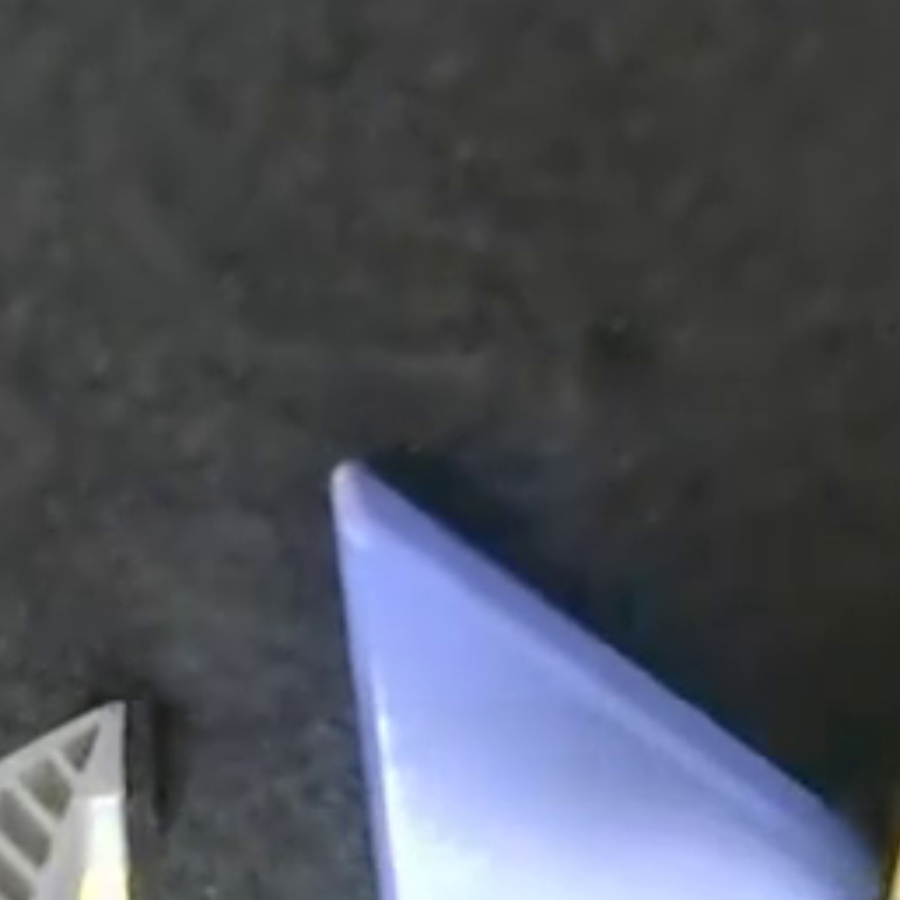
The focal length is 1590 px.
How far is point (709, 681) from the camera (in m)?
0.110
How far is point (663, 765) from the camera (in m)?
0.109
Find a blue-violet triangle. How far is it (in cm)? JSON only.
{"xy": [562, 866], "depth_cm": 11.2}
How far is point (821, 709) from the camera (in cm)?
11.0
